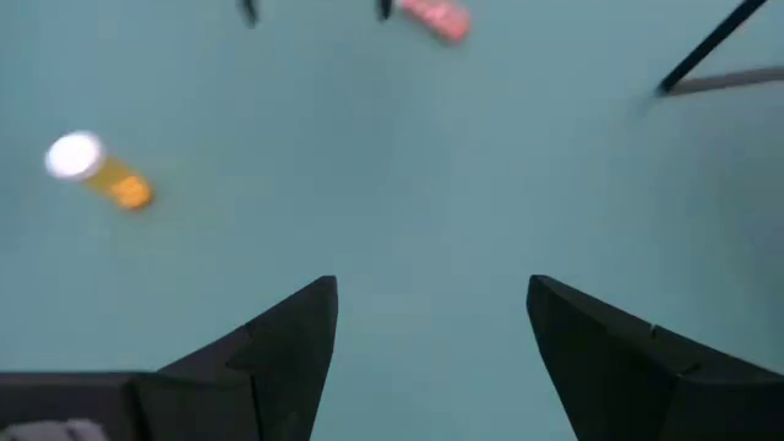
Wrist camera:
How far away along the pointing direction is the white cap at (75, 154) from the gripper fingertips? I'd say 0.119 meters.
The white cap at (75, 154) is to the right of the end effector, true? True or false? false
